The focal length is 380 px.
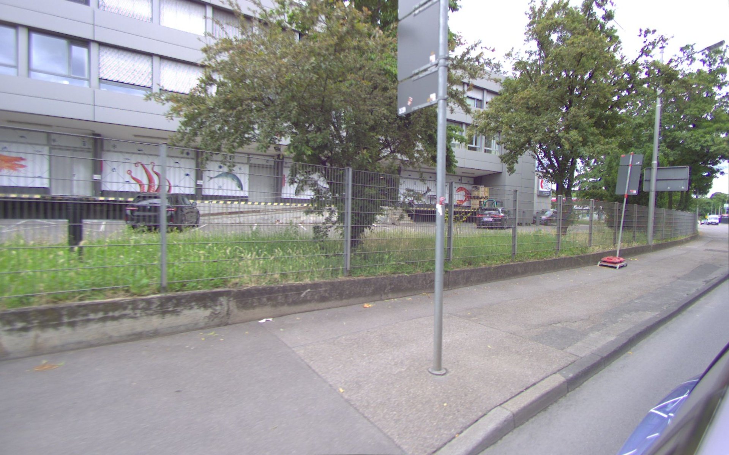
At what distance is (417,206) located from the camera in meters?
29.4

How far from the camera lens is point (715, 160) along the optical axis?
87.9ft

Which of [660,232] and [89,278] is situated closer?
[89,278]

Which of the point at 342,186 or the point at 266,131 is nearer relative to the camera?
the point at 266,131

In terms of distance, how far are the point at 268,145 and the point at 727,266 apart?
49.8 ft

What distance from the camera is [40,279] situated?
3.58 meters

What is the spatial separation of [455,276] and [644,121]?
29435mm

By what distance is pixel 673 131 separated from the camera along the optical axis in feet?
87.6

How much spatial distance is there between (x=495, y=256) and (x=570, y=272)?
98.7 inches

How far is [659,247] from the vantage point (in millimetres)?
16657

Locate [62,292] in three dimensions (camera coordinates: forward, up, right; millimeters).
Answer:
(3561, -629, -2805)

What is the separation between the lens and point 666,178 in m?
16.2

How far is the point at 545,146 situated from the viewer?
14077 mm

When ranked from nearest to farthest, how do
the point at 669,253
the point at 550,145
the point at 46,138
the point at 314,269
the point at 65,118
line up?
the point at 314,269 → the point at 550,145 → the point at 669,253 → the point at 65,118 → the point at 46,138

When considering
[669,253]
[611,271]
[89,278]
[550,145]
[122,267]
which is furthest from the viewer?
[669,253]

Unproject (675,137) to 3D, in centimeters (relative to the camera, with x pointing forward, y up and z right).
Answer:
(2645, 580, 2216)

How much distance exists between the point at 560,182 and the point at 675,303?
8783 mm

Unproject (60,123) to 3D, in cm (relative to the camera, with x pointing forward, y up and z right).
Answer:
(1771, 450, -1408)

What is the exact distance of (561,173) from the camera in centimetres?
1431

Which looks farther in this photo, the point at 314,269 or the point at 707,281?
the point at 707,281

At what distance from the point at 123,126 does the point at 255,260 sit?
17.5 metres

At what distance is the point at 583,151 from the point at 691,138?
19.9 m

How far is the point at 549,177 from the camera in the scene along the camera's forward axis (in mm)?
15823
